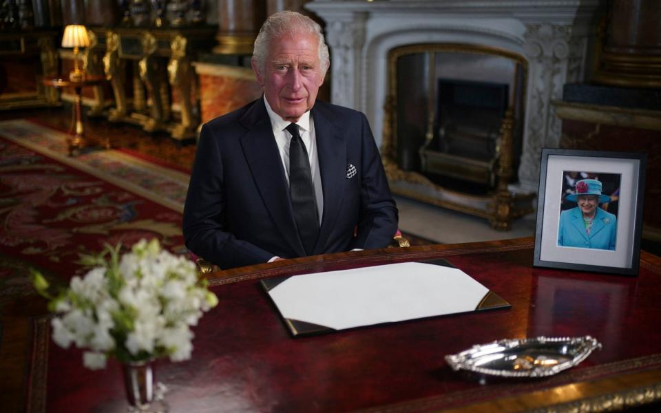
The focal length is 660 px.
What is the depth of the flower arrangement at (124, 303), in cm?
90.0
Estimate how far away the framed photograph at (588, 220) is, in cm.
164.7
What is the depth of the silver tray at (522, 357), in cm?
122.4
